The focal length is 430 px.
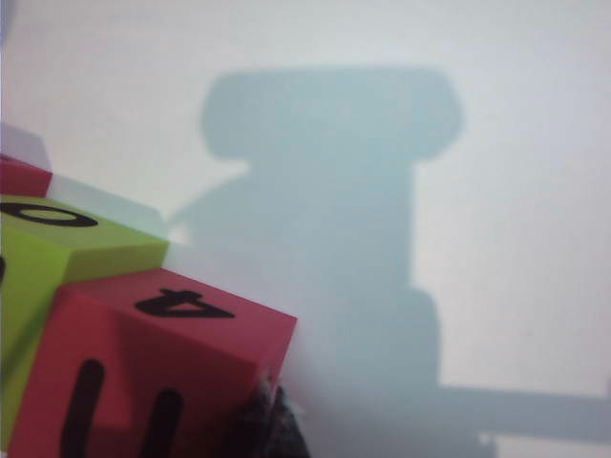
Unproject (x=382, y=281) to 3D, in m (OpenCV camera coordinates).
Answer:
(0.023, 0.017, 0.138)

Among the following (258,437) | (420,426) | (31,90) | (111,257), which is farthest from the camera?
(31,90)

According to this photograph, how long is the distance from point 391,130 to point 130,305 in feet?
0.30

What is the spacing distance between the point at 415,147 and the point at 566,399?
0.09m

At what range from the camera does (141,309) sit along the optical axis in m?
0.10

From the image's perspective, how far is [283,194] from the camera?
143 millimetres

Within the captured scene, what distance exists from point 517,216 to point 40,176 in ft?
0.52

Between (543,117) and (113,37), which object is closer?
(543,117)

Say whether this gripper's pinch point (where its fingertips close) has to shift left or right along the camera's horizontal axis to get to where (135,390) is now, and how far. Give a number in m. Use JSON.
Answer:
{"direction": "left", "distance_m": 0.029}

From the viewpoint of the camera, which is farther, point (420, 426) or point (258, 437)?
point (420, 426)

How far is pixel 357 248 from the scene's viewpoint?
0.14m

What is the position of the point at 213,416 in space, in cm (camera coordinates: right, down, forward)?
(-2.1, 4.0, 9.2)

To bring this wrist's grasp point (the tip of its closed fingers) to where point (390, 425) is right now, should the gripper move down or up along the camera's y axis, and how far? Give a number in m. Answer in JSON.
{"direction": "down", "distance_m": 0.025}

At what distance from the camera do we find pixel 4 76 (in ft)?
0.52

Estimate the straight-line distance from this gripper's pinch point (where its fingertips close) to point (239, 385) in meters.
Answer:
0.008

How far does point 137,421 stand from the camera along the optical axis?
0.310 feet

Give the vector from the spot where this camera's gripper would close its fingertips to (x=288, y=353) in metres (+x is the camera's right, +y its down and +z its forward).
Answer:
(0.002, 0.004, 0.046)

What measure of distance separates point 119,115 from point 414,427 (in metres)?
0.14

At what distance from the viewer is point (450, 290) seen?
13.5 centimetres

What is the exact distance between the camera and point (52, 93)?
156mm

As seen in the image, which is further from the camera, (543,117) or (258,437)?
(543,117)

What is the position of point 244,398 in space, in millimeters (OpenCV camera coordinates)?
(-14, 36, 92)

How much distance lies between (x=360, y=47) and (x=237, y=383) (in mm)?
107

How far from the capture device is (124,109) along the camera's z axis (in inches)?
5.96

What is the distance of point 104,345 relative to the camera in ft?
0.32

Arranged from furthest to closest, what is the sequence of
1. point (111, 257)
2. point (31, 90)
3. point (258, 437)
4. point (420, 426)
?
point (31, 90) → point (420, 426) → point (111, 257) → point (258, 437)

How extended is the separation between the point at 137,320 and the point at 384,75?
0.10 m
